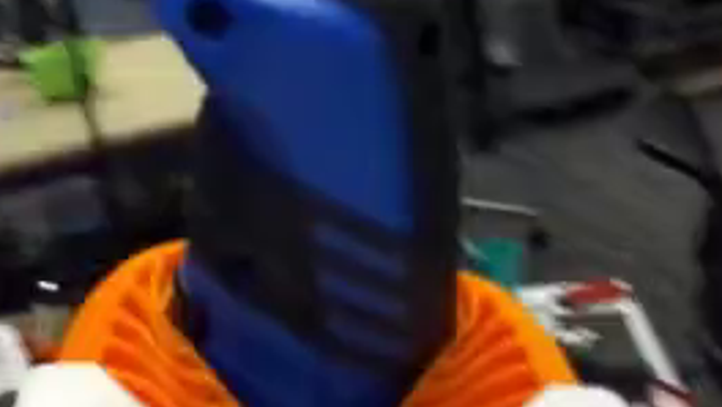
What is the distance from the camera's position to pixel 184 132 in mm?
2372

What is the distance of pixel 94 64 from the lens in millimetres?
2722

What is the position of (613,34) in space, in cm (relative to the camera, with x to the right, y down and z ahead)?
(121.3, -82.0, 493.1)

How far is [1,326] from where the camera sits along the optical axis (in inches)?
50.67

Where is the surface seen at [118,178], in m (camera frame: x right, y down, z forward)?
(-0.704, -0.071, 2.860)

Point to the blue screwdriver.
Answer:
(310,203)

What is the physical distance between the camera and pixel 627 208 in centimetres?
345.9

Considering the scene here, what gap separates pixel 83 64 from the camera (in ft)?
7.393

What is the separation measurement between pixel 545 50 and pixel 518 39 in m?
0.165

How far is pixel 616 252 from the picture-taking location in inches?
125.79

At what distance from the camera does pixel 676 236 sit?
3.264m

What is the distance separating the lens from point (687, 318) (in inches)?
110.79
